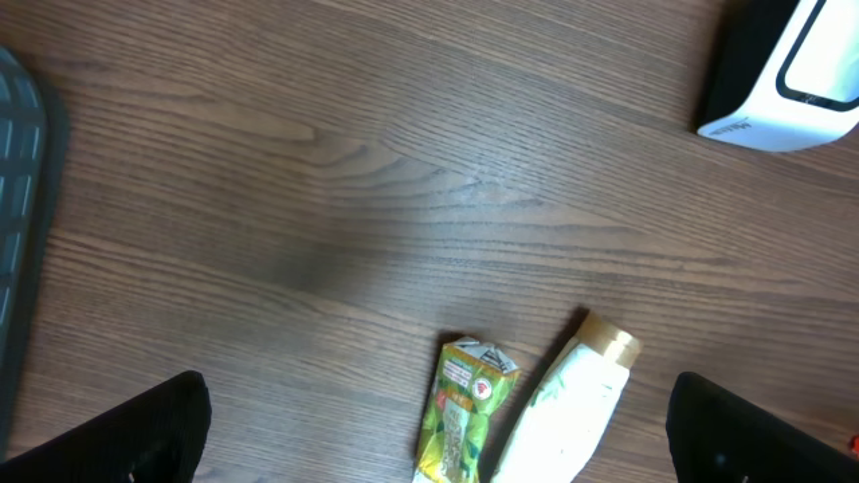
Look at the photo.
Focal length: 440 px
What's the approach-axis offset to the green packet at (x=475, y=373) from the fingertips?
Approximately 17.1 cm.
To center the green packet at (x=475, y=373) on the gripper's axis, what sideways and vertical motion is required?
The gripper should go 3.2 cm right and 15.1 cm down.
